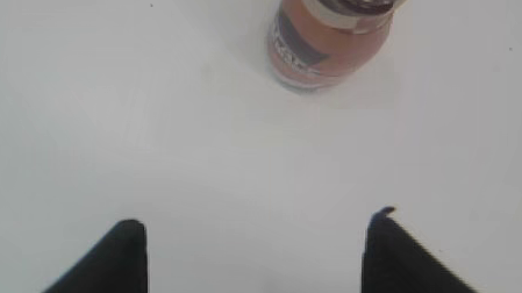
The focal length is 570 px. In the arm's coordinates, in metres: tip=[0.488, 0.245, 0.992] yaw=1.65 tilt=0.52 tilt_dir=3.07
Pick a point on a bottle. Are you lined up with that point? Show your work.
Bottle: at (334, 16)
Going straight down, the gripper lands at: (217, 213)
Gap right in the picture ≈ 0.045 m
Gap up in the picture ≈ 0.090 m
Picture right, in the arm's axes = (cos(yaw), sin(yaw)) = (cos(1.65), sin(1.65)) = (-0.079, 0.997)
Picture up, in the arm's axes = (-sin(yaw), cos(yaw)) = (-0.997, -0.079)
Move = gap right · picture right + gap up · picture up = 0.045 · (-0.079, 0.997) + 0.090 · (-0.997, -0.079) = (-0.093, 0.038) m
Goal = tip + move = (0.488, 0.245) + (-0.093, 0.038) = (0.395, 0.283) m
Distance to move = √((-0.093)² + 0.038²) = 0.100 m
Lined up (within 0.02 m)? 0.100 ≥ 0.02, so no
